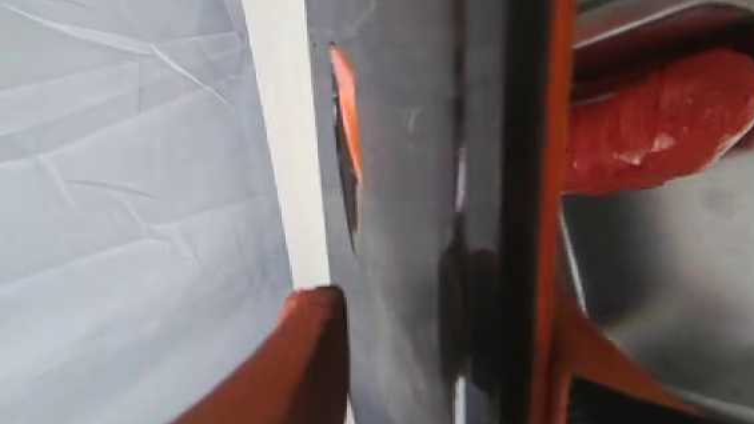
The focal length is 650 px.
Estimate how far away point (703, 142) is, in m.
0.161
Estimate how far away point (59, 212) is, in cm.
53.9
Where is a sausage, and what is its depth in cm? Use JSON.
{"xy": [665, 127], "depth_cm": 16.5}
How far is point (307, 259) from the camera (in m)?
0.527
